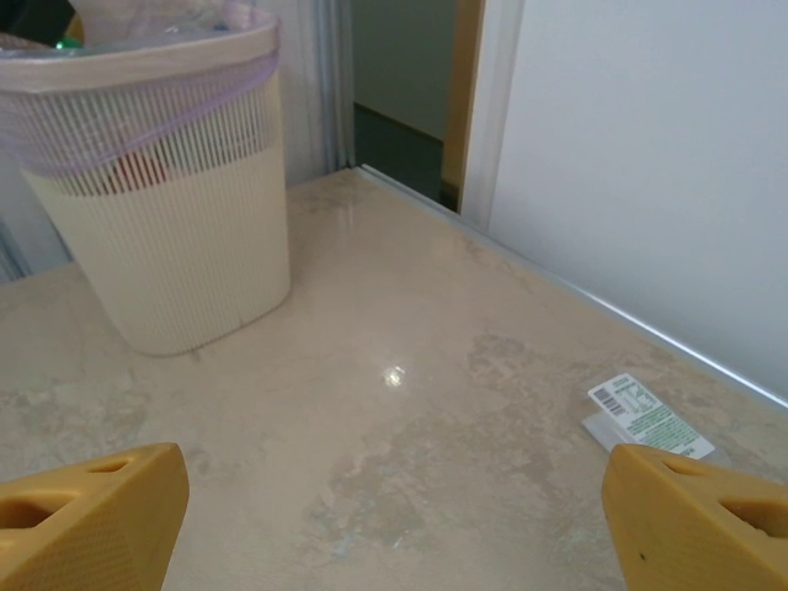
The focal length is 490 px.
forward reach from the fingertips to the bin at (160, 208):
328 mm
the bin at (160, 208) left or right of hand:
left
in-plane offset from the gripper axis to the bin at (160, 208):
left: 201 mm and down: 49 mm
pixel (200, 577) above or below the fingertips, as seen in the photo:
below
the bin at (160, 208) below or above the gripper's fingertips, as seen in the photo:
above
